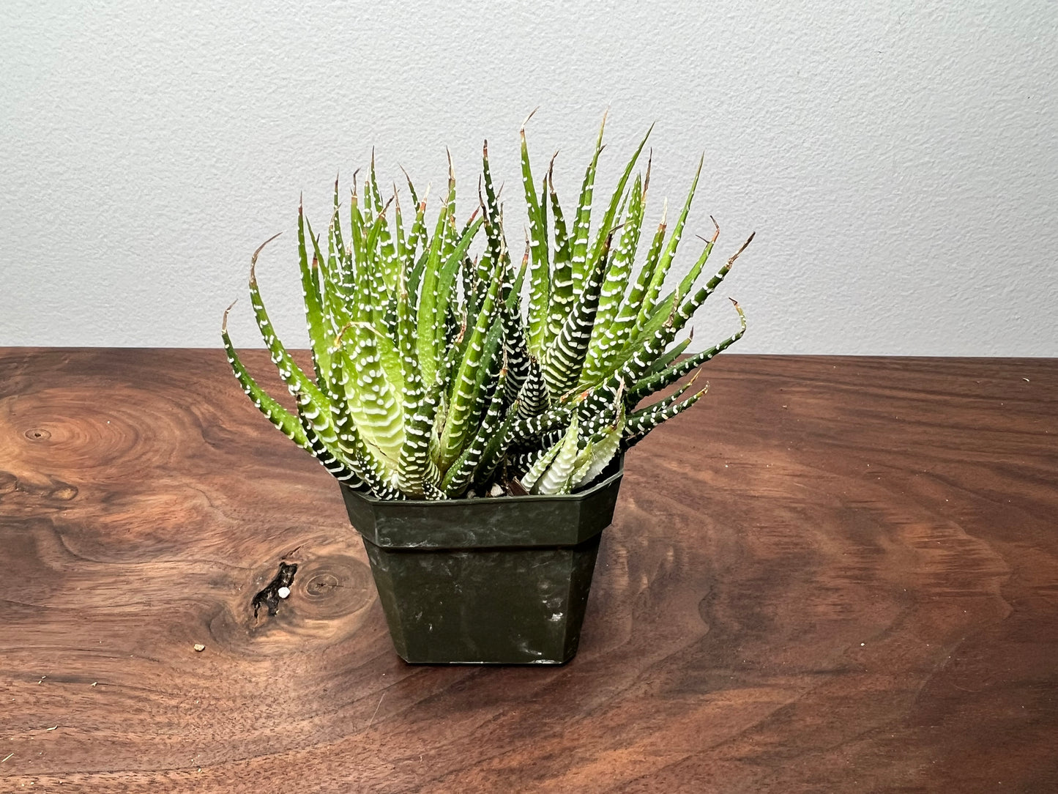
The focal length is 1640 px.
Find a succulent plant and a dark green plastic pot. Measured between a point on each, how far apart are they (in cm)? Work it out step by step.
Succulent plant: at (484, 339), depth ~ 51.2 cm
Dark green plastic pot: at (485, 570), depth ~ 53.9 cm
Difference in the image plane ~ 7.5 cm
Depth difference = 53.9 - 51.2 = 2.7 cm
Straight-line distance = sqrt(difference in the image plane**2 + depth difference**2) = sqrt(7.5**2 + 2.7**2) = 8.0 cm
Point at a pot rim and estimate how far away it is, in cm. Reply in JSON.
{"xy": [498, 499], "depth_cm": 51.7}
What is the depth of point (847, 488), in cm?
67.3
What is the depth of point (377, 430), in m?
0.51
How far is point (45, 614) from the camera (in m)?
0.59
